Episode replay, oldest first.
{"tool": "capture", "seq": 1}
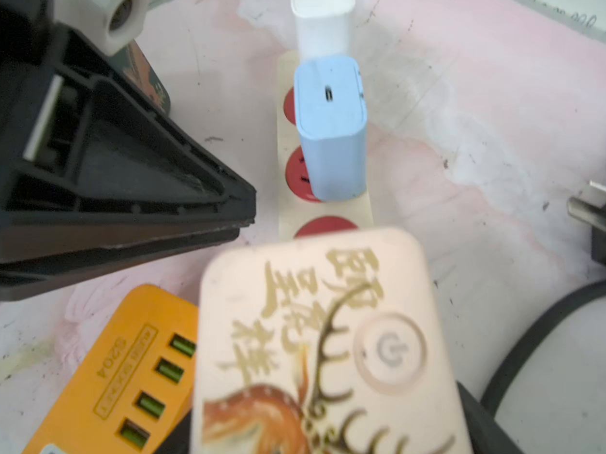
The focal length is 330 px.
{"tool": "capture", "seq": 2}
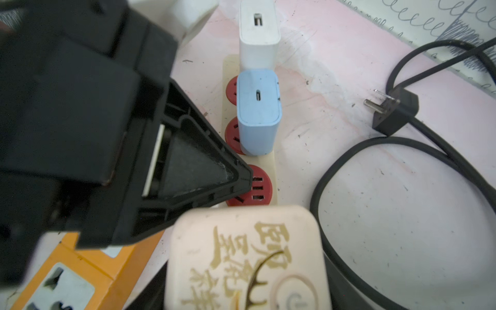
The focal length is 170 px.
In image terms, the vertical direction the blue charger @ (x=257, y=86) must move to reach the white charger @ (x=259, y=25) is up.
